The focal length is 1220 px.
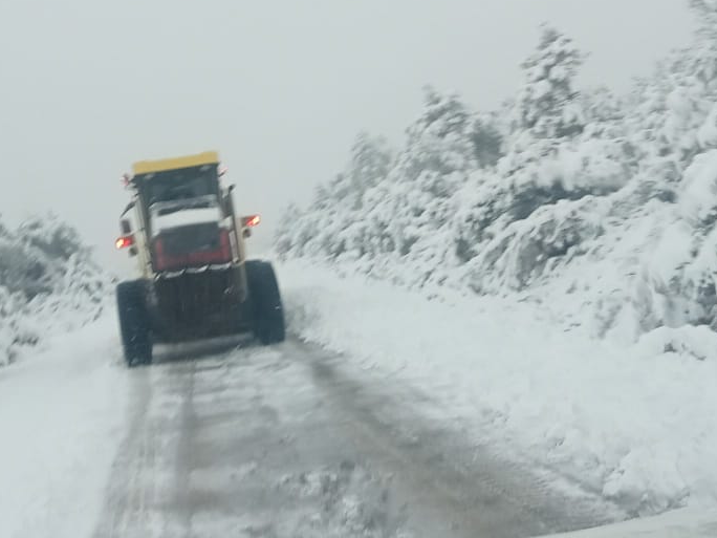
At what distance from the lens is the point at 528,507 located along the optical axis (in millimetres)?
6479

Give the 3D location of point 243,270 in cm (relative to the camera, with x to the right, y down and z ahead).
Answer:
(-153, 2, 1614)

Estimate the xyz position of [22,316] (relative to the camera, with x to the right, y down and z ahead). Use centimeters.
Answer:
(-600, 84, 2165)

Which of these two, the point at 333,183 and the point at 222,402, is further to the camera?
the point at 333,183

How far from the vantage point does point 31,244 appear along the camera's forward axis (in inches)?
929

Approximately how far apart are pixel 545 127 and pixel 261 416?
8767 mm

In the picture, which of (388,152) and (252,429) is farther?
(388,152)

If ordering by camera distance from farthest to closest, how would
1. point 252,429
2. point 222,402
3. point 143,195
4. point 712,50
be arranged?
point 143,195 → point 712,50 → point 222,402 → point 252,429

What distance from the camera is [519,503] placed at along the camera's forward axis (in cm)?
656

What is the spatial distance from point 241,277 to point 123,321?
165 centimetres

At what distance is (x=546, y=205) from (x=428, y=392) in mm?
6379

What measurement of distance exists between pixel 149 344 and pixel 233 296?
4.18 ft

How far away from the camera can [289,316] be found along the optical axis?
63.9ft

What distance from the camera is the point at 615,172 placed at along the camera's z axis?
15.8 meters

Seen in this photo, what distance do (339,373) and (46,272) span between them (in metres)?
13.3

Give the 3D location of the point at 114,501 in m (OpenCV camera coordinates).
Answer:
(-1.57, 1.50, 7.82)

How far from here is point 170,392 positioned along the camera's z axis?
12.7 meters

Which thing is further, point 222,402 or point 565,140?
point 565,140

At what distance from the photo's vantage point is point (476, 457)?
7.79 m

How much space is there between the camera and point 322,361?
13.5m

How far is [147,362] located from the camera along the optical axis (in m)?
15.9

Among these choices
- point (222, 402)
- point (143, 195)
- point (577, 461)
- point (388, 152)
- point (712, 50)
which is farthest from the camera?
point (388, 152)

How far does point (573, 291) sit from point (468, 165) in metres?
6.05
